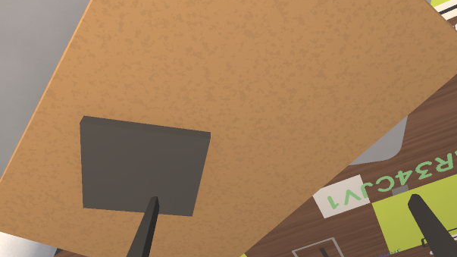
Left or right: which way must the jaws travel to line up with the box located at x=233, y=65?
left
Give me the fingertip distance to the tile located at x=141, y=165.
2.8 inches
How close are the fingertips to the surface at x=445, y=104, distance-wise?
8.2 inches
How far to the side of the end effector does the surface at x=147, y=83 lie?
left: 2.3 inches
